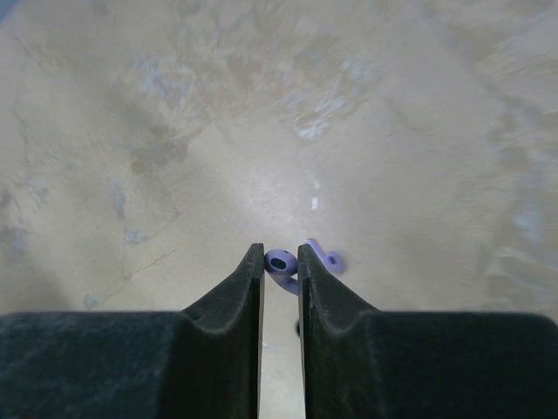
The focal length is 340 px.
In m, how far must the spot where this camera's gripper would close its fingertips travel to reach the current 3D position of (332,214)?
0.11

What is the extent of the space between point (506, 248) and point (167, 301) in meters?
0.25

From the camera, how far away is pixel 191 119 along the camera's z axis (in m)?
0.30

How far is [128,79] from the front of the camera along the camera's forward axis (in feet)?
1.07

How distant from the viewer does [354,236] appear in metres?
0.24

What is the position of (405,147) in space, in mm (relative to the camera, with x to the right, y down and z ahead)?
(87, -48, 245)

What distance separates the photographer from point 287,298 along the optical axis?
25.0 cm

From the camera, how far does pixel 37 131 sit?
1.141 feet

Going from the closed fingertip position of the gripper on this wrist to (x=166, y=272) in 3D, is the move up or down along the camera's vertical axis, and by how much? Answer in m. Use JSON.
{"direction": "down", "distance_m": 0.032}

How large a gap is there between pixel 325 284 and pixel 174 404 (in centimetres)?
6.5

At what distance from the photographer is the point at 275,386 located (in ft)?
0.80

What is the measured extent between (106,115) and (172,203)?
120mm

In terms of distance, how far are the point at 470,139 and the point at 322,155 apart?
10.3cm

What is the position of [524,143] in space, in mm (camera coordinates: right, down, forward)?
(159, -47, 224)

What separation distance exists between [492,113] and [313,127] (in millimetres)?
125

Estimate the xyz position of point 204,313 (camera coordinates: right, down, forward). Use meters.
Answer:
(-0.018, 0.022, 0.076)

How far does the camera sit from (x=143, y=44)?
32.8 centimetres

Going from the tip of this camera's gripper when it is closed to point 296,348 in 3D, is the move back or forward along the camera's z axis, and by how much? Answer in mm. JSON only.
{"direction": "forward", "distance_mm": 93}

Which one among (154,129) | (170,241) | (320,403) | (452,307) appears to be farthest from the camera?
(154,129)

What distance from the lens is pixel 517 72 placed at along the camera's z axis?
0.23 m

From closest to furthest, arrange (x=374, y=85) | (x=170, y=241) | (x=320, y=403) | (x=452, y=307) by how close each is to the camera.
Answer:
(x=320, y=403) → (x=452, y=307) → (x=374, y=85) → (x=170, y=241)

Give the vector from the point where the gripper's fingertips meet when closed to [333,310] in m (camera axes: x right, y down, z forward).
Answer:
(0.012, 0.006, -0.072)

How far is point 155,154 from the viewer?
30.3 cm

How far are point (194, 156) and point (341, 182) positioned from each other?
0.13m

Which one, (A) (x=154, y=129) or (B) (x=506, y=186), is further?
(A) (x=154, y=129)

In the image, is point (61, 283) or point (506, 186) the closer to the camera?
point (506, 186)

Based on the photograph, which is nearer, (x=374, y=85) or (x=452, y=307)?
(x=452, y=307)
